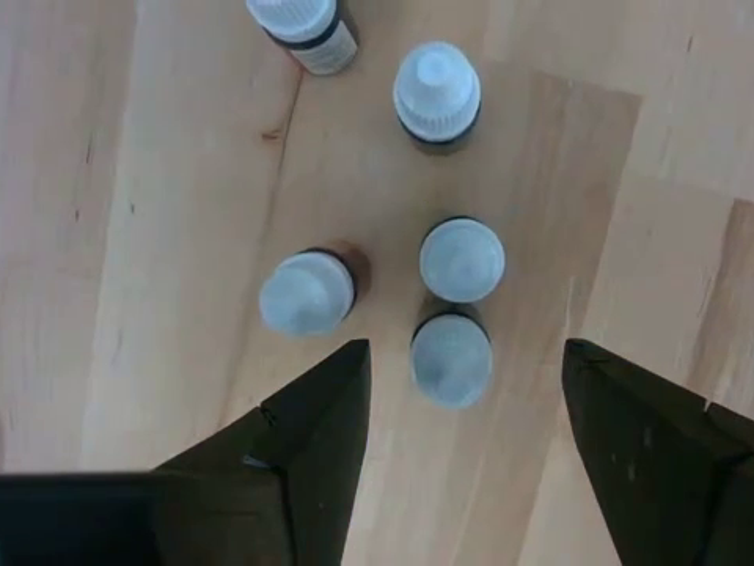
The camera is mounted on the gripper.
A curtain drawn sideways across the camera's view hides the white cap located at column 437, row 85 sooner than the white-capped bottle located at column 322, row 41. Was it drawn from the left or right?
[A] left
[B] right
B
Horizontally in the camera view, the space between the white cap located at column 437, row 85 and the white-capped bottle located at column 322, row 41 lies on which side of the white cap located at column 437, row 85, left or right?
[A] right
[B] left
B
